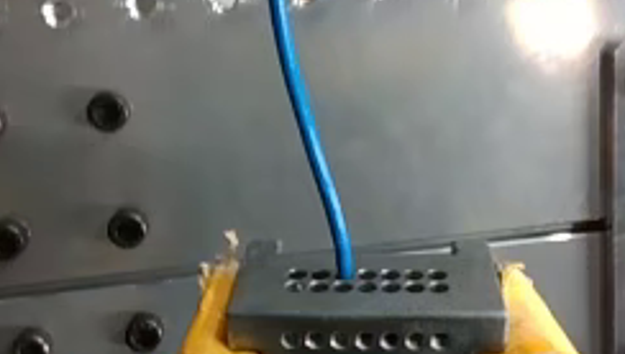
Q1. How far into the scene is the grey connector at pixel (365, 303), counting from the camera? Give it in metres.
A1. 0.110 m from the camera.

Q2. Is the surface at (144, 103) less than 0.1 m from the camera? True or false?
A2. False.

